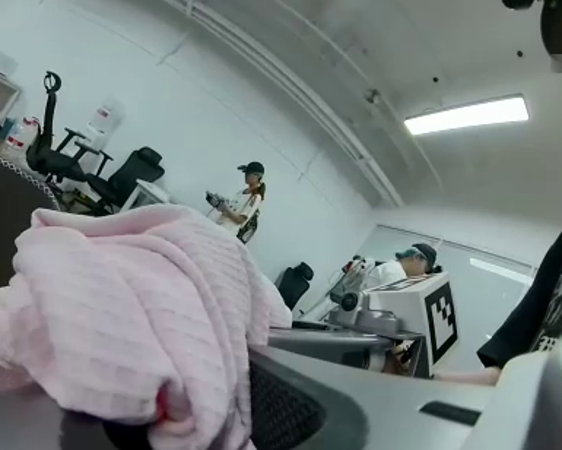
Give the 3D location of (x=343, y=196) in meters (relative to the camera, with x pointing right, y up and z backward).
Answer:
(0.968, 0.435, -3.524)

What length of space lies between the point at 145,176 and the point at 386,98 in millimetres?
2726

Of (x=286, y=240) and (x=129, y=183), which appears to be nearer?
(x=129, y=183)

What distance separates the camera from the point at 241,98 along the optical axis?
271.8 cm

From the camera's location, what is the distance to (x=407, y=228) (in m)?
2.945

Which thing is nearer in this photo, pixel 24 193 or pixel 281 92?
pixel 24 193

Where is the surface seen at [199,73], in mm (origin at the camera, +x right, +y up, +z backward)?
(-921, 1997, -2445)

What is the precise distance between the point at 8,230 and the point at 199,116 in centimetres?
275.5

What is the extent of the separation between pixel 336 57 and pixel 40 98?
12.531 feet

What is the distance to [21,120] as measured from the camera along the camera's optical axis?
1193 millimetres

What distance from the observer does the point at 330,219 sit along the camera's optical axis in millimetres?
3476

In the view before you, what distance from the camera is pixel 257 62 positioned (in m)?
2.387

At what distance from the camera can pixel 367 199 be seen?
12.184ft

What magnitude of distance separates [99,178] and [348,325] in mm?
2585

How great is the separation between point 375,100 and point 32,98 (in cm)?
413.5

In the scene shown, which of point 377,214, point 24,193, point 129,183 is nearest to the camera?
point 24,193

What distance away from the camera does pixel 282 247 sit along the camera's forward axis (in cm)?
321.4

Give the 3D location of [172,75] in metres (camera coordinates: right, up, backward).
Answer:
(-1.229, 1.965, -2.304)

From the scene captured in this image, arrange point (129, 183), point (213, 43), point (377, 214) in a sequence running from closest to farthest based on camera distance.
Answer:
point (129, 183), point (213, 43), point (377, 214)

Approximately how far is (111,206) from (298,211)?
2446 millimetres

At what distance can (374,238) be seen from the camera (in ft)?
11.024

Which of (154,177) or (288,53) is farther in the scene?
(288,53)

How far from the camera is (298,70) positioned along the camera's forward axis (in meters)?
2.674
